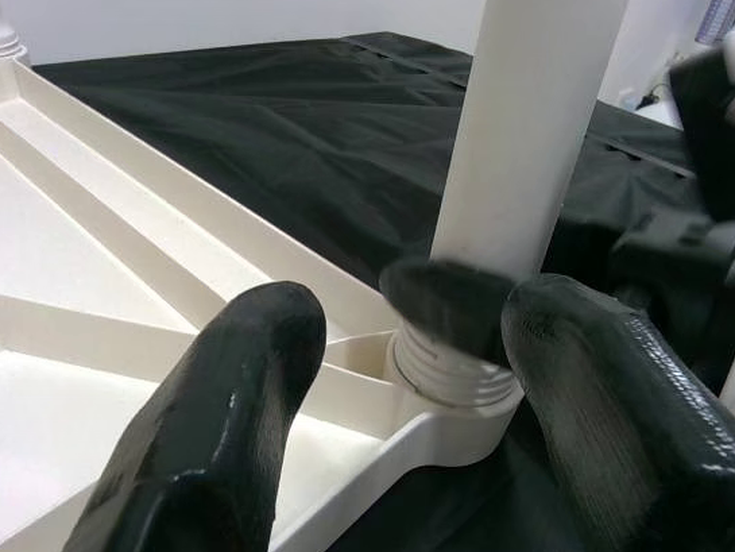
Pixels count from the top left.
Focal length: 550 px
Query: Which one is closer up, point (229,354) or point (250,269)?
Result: point (229,354)
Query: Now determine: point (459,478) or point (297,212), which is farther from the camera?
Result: point (297,212)
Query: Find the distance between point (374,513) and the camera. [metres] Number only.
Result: 0.175
